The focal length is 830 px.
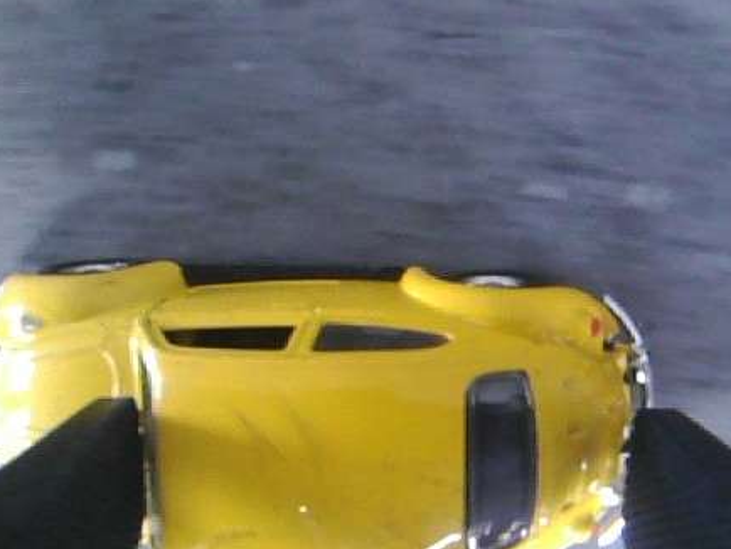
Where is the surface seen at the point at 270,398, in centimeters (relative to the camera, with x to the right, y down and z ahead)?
(-1.3, 1.6, 11.1)

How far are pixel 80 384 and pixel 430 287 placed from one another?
5.3 centimetres

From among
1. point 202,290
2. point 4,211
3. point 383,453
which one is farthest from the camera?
point 4,211

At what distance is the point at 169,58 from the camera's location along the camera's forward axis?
14.5 centimetres

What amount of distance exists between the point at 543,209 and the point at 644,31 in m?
0.032

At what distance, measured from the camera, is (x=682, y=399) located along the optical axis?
0.141 m

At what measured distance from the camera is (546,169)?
138 mm

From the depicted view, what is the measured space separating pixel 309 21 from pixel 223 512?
80 mm

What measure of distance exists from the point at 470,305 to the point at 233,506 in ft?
0.145

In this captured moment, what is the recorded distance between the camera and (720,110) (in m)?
0.132

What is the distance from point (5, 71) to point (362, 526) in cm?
10.2

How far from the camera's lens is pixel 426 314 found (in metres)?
0.123

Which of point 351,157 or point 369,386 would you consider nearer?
point 369,386

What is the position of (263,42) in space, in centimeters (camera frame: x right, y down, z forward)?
(-1.7, -4.0, 14.2)

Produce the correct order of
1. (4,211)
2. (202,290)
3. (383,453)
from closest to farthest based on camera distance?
(383,453) → (202,290) → (4,211)

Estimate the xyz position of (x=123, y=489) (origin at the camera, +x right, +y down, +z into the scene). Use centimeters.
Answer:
(-3.1, 2.8, 10.9)

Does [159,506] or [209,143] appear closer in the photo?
[159,506]

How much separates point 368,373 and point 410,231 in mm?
38

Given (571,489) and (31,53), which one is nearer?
(571,489)

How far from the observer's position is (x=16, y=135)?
5.98 inches

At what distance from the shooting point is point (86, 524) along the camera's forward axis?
3.85 inches

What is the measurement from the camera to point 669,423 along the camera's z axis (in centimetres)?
10.8

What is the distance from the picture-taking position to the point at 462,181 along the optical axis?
0.140 metres
